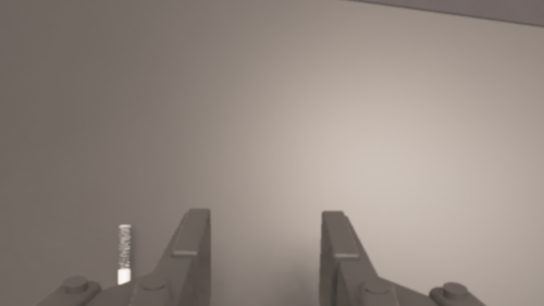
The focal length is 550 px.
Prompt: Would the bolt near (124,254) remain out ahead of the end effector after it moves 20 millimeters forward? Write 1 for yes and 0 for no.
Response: 1

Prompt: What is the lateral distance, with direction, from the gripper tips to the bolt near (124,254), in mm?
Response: 49 millimeters to the left

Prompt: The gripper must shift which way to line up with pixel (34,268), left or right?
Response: Left

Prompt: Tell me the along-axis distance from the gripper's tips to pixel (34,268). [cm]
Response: ~4.0 centimeters

